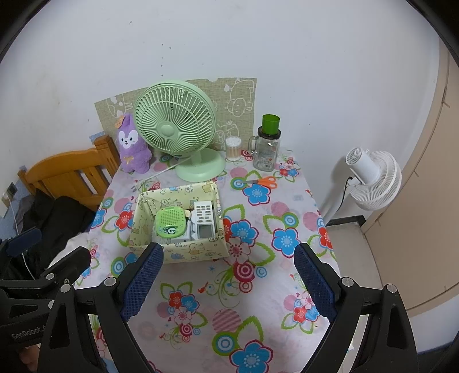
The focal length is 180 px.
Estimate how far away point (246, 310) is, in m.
0.313
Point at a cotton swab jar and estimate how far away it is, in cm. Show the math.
Position in the image: (233, 148)
Edge pixels: (233, 136), (233, 161)
Span in the image = 161 − 136 = 25 px
Actual span ≈ 9.0 cm
Depth = focal length × actual span ÷ span in the image = 180 × 9.0 ÷ 25 = 64.8 cm
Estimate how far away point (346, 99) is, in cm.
51.4
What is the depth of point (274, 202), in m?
0.503
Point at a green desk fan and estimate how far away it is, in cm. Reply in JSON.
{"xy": [175, 120], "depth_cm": 35.7}
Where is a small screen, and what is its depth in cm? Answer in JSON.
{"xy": [205, 232], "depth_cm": 38.2}
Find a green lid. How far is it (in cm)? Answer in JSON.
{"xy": [270, 124], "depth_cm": 46.9}
